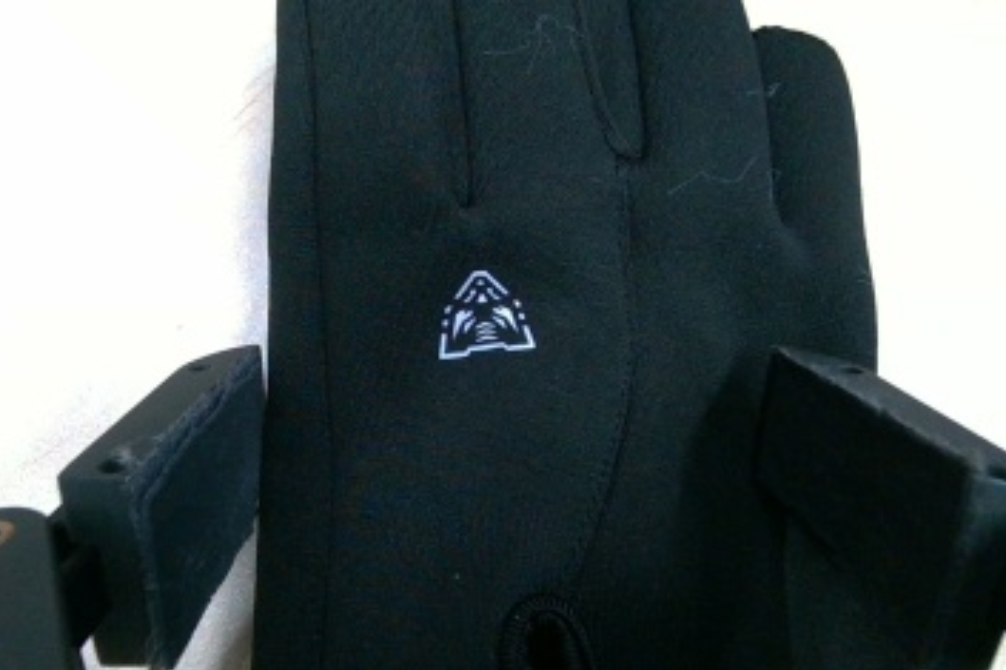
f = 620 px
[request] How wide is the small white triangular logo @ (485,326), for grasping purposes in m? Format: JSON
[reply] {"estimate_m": 0.012}
